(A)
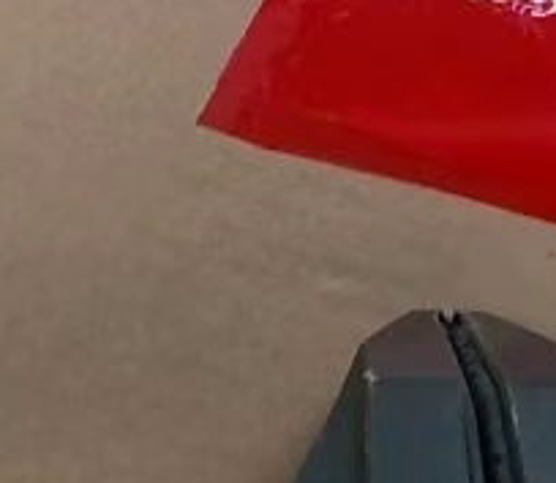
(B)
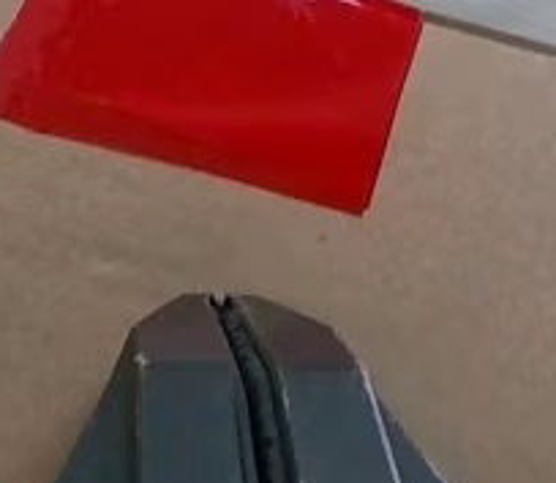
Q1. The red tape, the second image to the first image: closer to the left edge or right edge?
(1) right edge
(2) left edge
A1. 1

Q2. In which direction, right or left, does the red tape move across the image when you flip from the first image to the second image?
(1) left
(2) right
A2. 1

